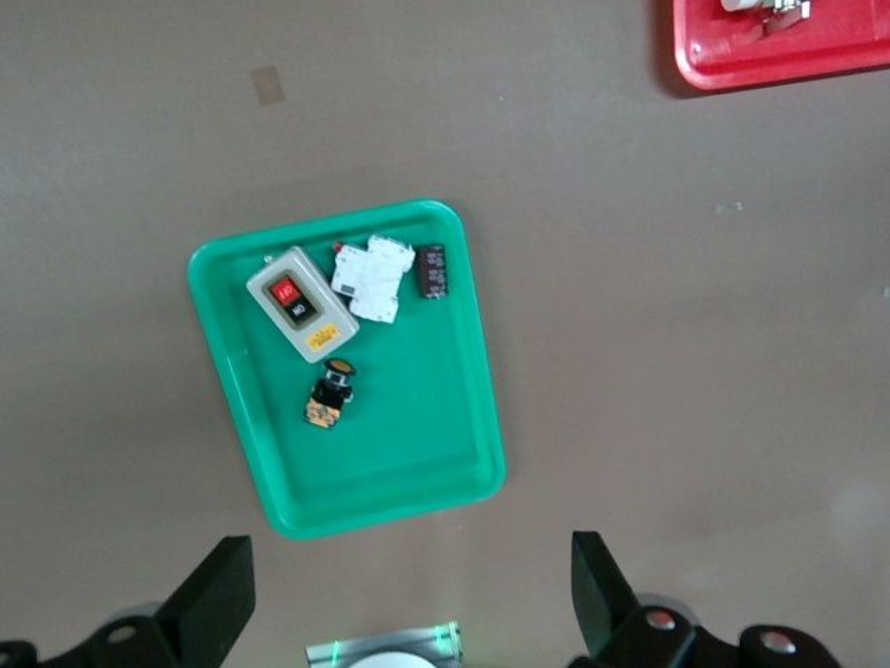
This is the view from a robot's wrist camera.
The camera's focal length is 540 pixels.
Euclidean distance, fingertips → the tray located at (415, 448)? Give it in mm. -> 449 mm
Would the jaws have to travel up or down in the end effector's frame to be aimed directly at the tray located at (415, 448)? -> down
